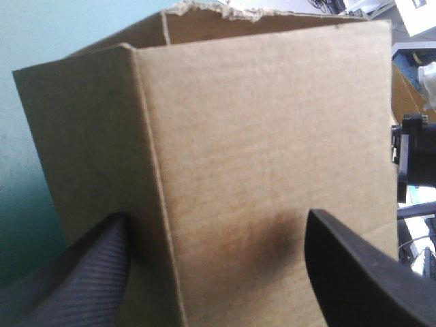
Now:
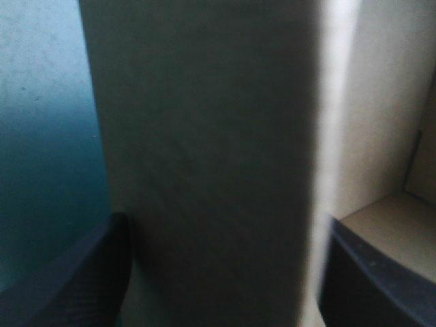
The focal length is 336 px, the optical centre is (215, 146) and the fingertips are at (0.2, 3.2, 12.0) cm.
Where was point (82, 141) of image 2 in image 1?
[45, 212]
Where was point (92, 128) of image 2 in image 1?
[50, 199]
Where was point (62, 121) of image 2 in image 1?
[24, 201]
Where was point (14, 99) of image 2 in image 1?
out of view
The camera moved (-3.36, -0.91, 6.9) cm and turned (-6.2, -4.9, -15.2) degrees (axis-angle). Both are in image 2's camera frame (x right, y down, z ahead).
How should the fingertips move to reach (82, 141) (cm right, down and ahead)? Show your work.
In image 1: (45, 212)
Lens distortion: small
Corrected for the turn = (45, 212) rotated by (6.2, 4.9, 15.2) degrees = (75, 133)
Disparity in y = 133 − 141 = -8 px, too small to triangulate
Depth ≈ 25.6 cm
Right of the camera = (x − centre x) × depth ÷ focal length = (82 − 215) × 25.6 ÷ 336 = -10.1 cm
Down from the camera = (y − centre y) × depth ÷ focal length = (141 − 146) × 25.6 ÷ 336 = -0.4 cm
Offset = (right, down, depth) − fingertips = (-10.1, -0.4, 25.6) − (0.2, 3.2, 12.0) = (-10.3, -3.6, 13.6) cm
Between the fingers? no
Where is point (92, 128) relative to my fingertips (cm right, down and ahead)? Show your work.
In image 1: (50, 199)
Lens distortion: small, but the parallax is too slight for a reliable depth
Depth ≈ 26.3 cm
Right of the camera = (x − centre x) × depth ÷ focal length = (92 − 215) × 26.3 ÷ 336 = -9.6 cm
Down from the camera = (y − centre y) × depth ÷ focal length = (128 − 146) × 26.3 ÷ 336 = -1.4 cm
Offset = (right, down, depth) − fingertips = (-9.6, -1.4, 26.3) − (0.2, 3.2, 12.0) = (-9.8, -4.6, 14.3) cm
Between the fingers? no
